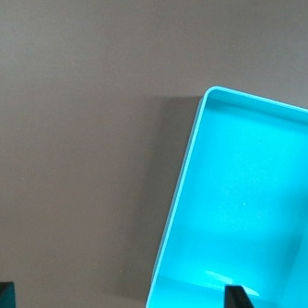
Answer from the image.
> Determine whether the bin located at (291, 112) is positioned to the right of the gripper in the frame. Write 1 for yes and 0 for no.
1
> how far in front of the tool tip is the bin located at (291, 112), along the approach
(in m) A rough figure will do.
0.33
